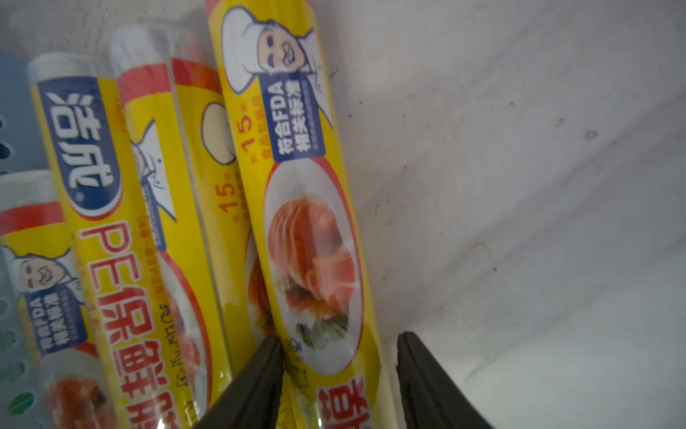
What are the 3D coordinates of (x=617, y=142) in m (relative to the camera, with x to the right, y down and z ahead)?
(0.107, -0.024, 0.092)

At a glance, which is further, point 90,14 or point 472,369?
point 90,14

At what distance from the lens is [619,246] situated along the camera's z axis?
95 millimetres

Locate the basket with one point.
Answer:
(17, 93)

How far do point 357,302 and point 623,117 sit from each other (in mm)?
120

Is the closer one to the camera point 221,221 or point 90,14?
point 221,221

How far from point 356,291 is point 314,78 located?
2.81 inches

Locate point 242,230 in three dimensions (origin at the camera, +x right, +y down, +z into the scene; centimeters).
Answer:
(-3.8, 0.7, 9.4)

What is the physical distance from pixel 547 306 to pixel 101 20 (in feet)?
0.851

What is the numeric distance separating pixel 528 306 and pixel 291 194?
0.109m

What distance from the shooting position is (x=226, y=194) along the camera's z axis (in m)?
0.093

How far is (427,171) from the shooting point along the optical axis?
10.6 centimetres

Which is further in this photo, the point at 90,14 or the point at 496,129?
the point at 90,14

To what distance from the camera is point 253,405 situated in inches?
2.49

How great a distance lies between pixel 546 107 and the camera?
9.6cm

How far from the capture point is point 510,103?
0.098 metres

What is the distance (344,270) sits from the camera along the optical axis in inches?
3.26

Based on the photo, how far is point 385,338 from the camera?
4.62 inches
